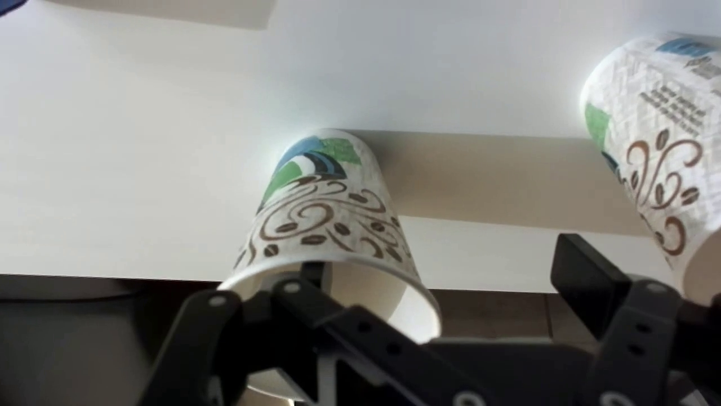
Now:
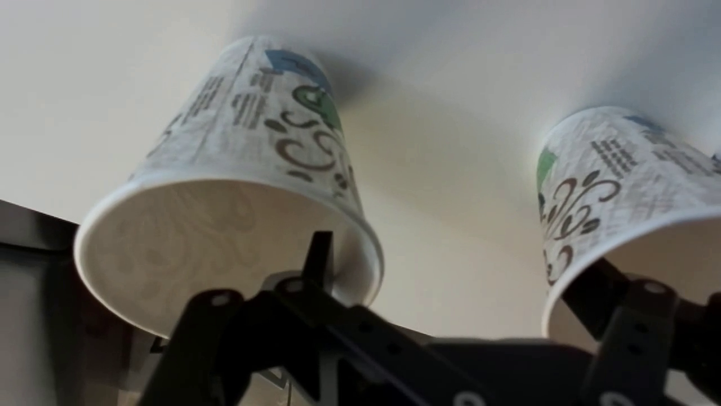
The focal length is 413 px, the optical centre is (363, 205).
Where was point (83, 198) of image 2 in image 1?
[174, 260]
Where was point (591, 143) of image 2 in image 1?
[641, 96]
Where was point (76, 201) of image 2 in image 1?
[169, 263]
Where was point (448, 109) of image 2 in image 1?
[486, 93]
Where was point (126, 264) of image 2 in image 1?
hidden
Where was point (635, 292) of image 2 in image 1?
on the gripper
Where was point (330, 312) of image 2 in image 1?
on the gripper
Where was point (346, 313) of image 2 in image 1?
on the gripper
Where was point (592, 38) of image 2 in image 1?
out of view
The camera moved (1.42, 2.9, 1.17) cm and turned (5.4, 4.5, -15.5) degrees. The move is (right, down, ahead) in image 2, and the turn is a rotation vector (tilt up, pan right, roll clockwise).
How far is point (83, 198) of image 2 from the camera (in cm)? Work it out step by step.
In image 1: (174, 260)
Lens distortion: small
Corrected for the turn = (174, 260) rotated by (-5.4, -4.5, 15.5) degrees = (117, 243)
Shift in y = 243 - 198 = 45 px
Pixels from centre = 243 - 205 = 38 px
Depth = (focal length × move down - pixels from centre × move ahead) / shift = (413 × 2.9 - 38 × 1.17) / 45 = (1197.7 - 44.46) / 45 = 1153.24 / 45 = 25.6 cm
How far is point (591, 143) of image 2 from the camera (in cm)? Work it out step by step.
In image 1: (641, 96)
Lens distortion: small
Corrected for the turn = (641, 96) rotated by (-5.4, -4.5, 15.5) degrees = (606, 209)
Shift in y = 209 - 143 = 66 px
Pixels from centre = 209 - 205 = 4 px
Depth = (focal length × move down - pixels from centre × move ahead) / shift = (413 × 2.9 - 4 × 1.17) / 66 = (1197.7 - 4.68) / 66 = 1193.02 / 66 = 18.1 cm
